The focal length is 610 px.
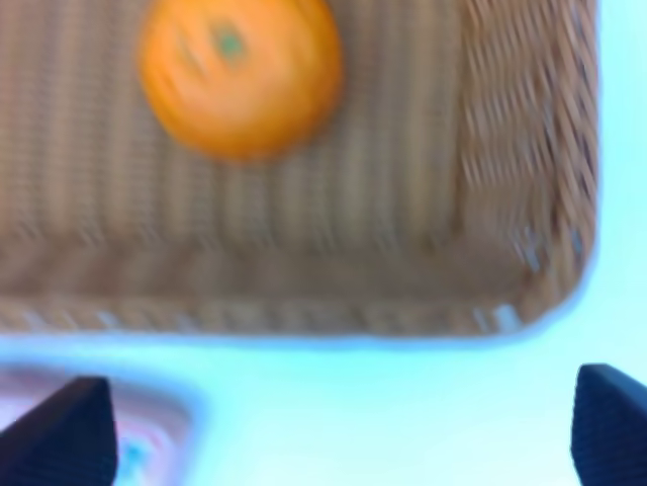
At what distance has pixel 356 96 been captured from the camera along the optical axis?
0.263 m

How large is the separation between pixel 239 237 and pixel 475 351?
11.4 centimetres

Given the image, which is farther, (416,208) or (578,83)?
(416,208)

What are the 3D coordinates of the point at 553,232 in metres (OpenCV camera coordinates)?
(0.077, -0.005, 0.205)

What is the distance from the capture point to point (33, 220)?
0.869 feet

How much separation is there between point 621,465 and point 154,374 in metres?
0.204

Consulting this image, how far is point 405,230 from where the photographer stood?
0.845 ft

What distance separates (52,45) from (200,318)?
0.497 ft

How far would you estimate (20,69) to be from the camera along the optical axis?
268 mm

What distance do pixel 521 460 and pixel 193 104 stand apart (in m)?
0.197

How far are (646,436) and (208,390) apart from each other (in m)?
0.198

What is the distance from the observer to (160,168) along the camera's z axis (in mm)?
263

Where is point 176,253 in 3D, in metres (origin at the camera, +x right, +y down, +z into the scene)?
(-0.060, 0.003, 0.251)

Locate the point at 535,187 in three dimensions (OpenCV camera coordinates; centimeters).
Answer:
(7.5, -2.1, 21.5)

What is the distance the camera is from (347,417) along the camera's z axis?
26.3cm

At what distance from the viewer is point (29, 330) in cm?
20.5

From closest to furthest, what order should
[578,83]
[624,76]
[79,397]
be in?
[79,397]
[578,83]
[624,76]

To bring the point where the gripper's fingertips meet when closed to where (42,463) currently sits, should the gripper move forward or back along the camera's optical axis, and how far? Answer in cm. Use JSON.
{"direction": "back", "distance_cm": 2.7}

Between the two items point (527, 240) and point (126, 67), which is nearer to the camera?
point (527, 240)

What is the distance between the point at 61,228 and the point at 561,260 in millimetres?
201

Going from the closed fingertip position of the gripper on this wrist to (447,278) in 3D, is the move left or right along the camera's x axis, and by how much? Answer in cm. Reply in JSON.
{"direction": "right", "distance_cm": 4.2}

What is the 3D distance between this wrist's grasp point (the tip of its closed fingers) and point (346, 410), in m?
0.149

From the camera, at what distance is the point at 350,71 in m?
0.264

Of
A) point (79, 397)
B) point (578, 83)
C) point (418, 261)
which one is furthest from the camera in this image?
point (418, 261)

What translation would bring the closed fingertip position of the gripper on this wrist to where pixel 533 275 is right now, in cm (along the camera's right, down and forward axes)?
(6.7, -2.1, 8.8)

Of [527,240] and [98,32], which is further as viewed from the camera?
[98,32]

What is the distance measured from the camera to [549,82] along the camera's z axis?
21.3 centimetres
